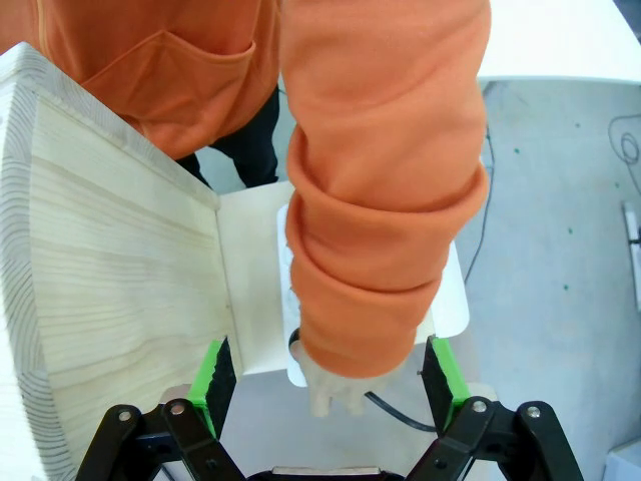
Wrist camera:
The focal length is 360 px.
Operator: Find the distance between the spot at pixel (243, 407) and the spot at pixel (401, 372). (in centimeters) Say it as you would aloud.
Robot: Twenty centimetres
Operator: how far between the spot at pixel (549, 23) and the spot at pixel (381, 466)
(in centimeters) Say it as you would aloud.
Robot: Seventy-seven centimetres
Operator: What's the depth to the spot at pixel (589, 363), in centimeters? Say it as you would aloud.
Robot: One hundred twenty-four centimetres
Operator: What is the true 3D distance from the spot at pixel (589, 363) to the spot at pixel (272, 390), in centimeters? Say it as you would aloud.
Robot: One hundred fifty-four centimetres
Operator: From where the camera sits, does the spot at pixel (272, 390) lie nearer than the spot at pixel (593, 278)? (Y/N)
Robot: Y
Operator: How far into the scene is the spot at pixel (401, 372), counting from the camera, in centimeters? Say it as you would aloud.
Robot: Forty-one centimetres
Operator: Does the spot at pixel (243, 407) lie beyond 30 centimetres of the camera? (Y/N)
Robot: Y
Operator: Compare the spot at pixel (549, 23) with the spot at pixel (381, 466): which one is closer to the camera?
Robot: The spot at pixel (381, 466)
